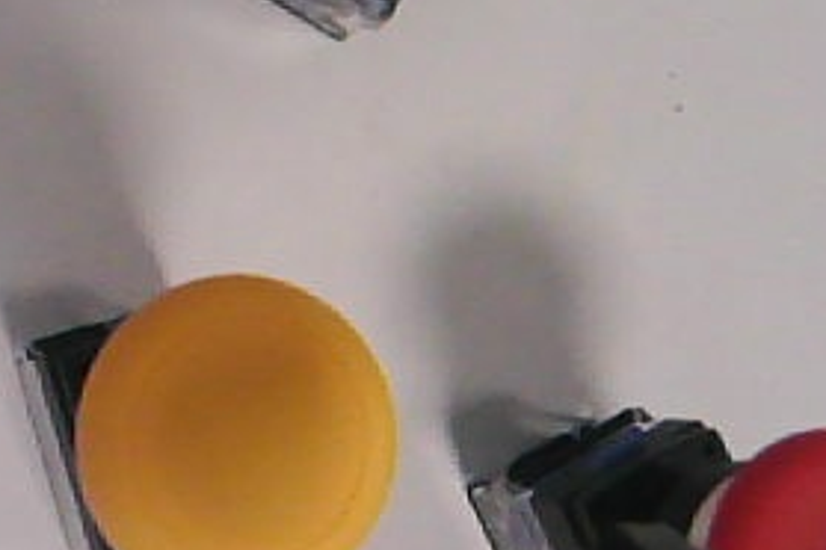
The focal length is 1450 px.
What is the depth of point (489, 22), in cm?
27.9
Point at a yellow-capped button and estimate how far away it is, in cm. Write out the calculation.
Pixel: (235, 430)
Opposite edges: (78, 439), (395, 439)
Size in the image = 395 - 78 = 317 px
Actual size ≈ 4.1 cm
Distance from the camera = focal length * actual size / size in the image = 1450 * 4.1 / 317 = 18.8 cm
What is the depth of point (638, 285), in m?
0.28
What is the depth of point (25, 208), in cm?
25.0
